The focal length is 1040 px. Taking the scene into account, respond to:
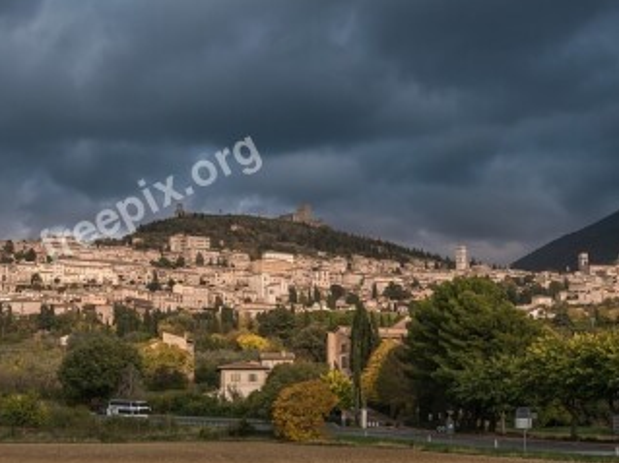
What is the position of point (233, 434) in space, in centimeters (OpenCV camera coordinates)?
(-554, 1477, 7444)

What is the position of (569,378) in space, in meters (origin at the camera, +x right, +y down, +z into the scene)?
(16.50, 9.55, 68.62)

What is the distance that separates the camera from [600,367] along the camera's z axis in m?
67.2

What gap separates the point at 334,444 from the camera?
66260mm

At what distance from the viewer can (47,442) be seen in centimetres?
6917

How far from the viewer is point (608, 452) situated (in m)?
53.6

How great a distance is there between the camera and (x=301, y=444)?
66.0 metres

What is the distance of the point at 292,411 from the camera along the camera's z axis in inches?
2754

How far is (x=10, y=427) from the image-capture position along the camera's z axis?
77.1 m

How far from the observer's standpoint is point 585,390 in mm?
70121

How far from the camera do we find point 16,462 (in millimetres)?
47220

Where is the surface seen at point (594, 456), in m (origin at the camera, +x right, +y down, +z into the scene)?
(13.41, 10.76, 50.81)
